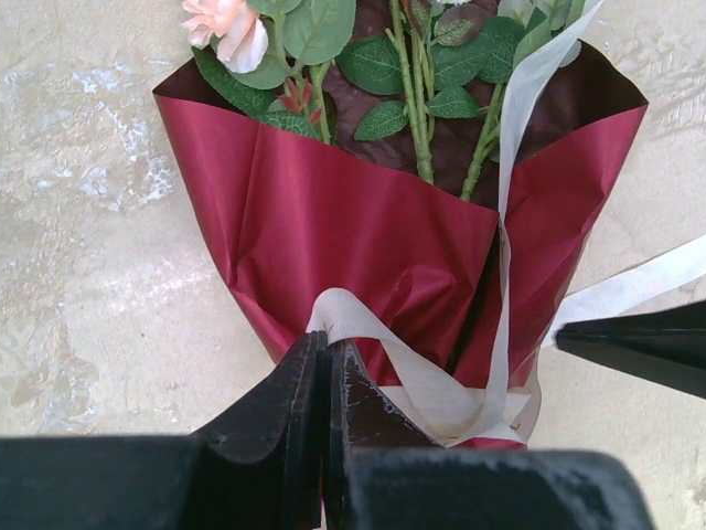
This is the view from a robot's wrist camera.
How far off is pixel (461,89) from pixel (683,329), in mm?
165

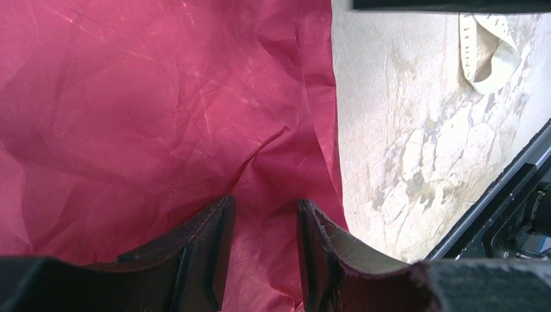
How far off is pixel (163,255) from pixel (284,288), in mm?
102

